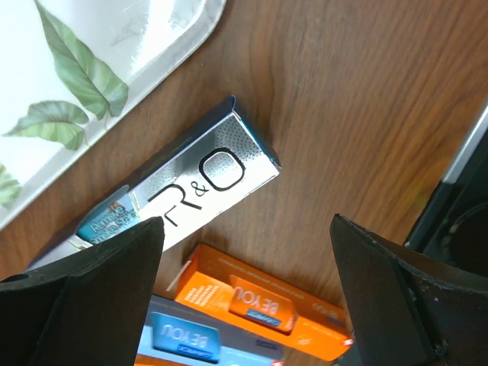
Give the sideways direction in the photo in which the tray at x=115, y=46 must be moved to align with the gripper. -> right
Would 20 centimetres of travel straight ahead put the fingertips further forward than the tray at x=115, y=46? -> yes
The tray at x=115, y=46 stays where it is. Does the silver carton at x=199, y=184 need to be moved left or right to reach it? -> left
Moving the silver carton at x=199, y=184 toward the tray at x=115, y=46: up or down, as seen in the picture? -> up
